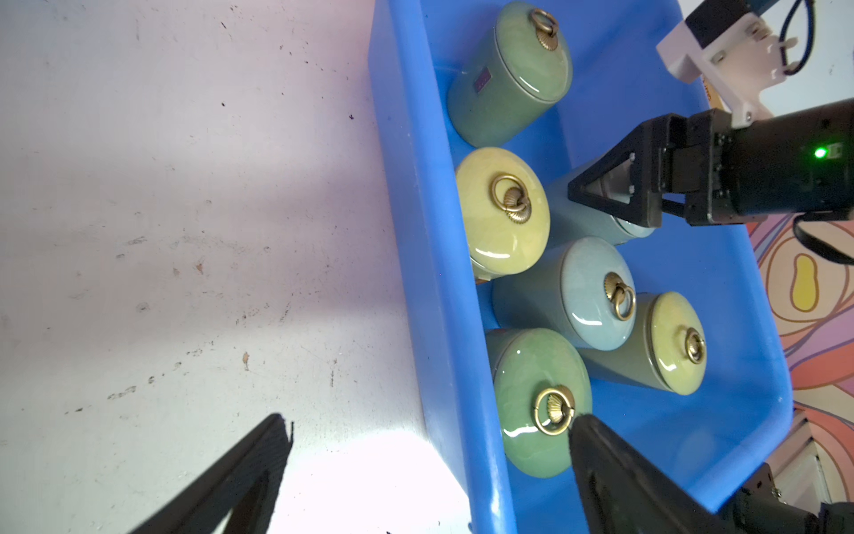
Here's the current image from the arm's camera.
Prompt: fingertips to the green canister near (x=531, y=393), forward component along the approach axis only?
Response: 63mm or so.

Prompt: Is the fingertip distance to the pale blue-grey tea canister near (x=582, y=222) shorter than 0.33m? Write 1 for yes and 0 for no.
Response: 1

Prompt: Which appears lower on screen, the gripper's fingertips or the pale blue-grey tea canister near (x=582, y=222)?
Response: The gripper's fingertips are lower in the camera image.

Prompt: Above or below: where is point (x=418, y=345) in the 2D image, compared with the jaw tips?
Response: In the 2D image, point (x=418, y=345) is above the jaw tips.

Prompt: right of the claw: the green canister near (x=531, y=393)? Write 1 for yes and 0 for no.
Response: 1

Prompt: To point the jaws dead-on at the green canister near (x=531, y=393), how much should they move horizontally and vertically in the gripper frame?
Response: Move 61mm right and 57mm down.

